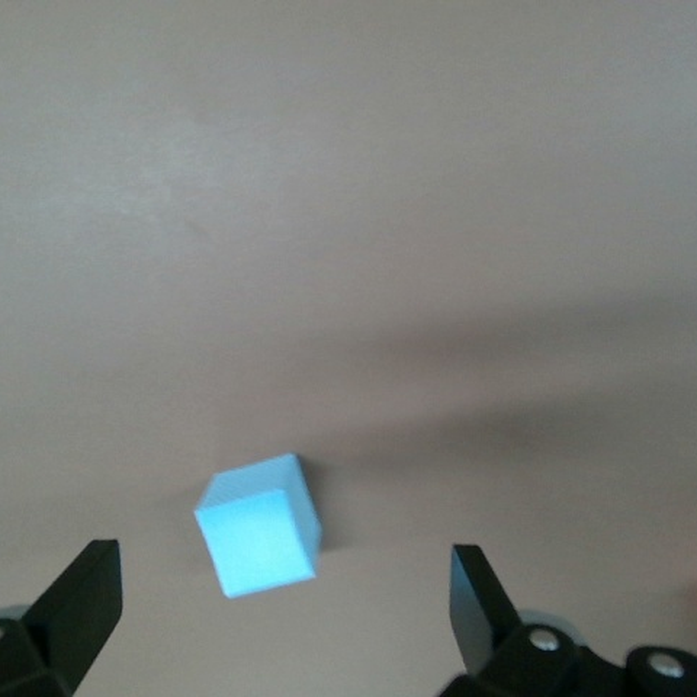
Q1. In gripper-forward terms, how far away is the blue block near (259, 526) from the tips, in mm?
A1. Approx. 171 mm

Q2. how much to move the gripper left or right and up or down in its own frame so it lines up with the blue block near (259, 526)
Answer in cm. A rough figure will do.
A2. 3 cm to the left and 7 cm down

